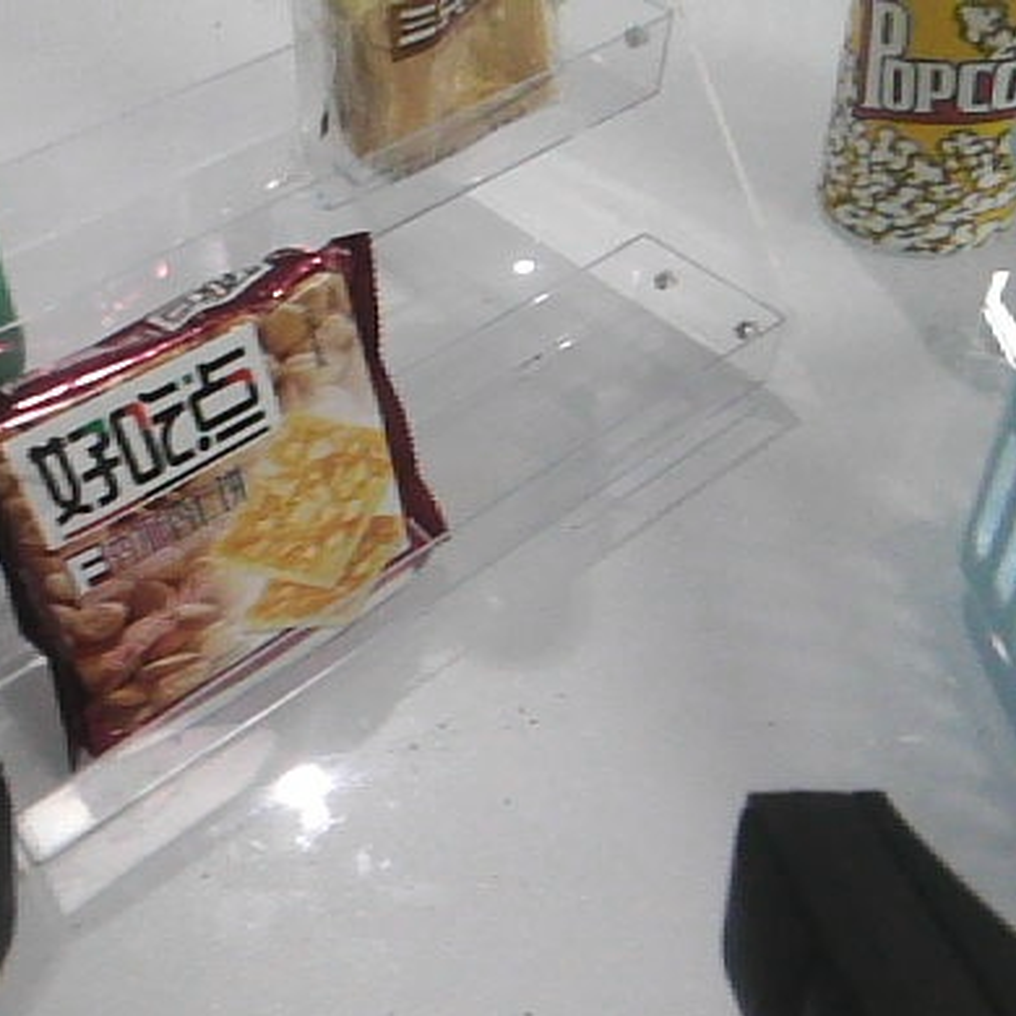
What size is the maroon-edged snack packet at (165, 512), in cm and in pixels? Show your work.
Physical size ≈ 13.8 cm
Endpoints: (11, 590), (398, 397)
Apparent size = √((398 - 11)² + (590 - 397)²) = 432 px
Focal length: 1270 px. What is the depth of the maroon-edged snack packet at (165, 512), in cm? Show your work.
Depth = focal length · physical size / apparent size = 1270 · 13.8 / 432 = 40.6 cm
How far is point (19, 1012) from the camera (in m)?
0.367
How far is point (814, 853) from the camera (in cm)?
9.8
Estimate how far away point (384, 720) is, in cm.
42.8
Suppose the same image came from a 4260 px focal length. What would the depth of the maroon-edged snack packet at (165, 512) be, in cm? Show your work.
Depth = focal length · physical size / apparent size = 4260 · 13.8 / 432 = 136.1 cm
